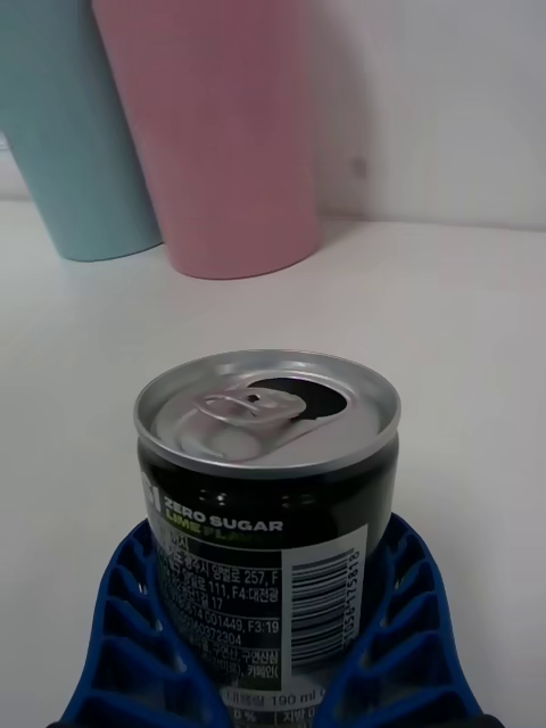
Is the gap between the camera and the spot at pixel 48,695 smaller than 6 cm?
=> No.
what depth is the spot at pixel 498,333 at
Measure in cm. Number only.
=> 27.6
Looking at this photo, what's the depth of the spot at pixel 218,333? Measure in cm. Number only.
=> 31.8
How far is the spot at pixel 171,215 from where the picture was taken? Measure in cm. Number only.
=> 37.5
For the spot at pixel 480,521 and the spot at pixel 112,445, which is farther from the camera?
=> spot at pixel 112,445
